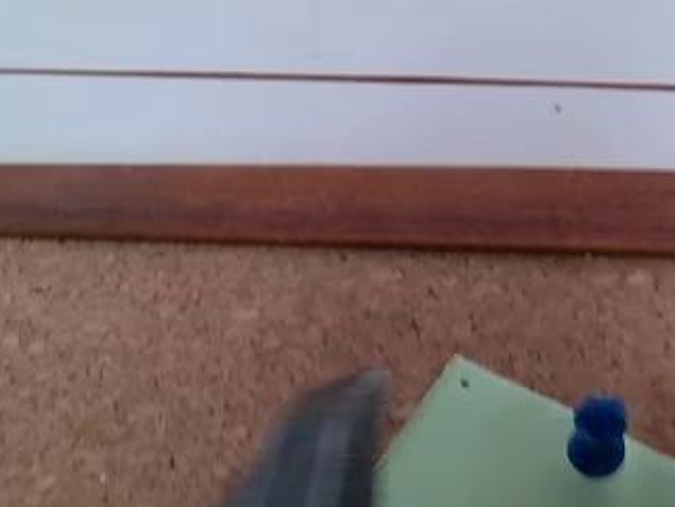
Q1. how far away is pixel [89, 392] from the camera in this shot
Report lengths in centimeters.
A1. 14.0 cm

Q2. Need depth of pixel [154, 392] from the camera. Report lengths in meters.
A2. 0.137 m

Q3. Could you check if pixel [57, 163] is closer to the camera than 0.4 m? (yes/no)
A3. yes

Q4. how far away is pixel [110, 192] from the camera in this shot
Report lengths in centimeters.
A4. 16.9 cm

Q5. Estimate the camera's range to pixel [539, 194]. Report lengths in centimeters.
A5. 14.7 cm

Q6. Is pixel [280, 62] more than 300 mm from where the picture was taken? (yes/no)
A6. no

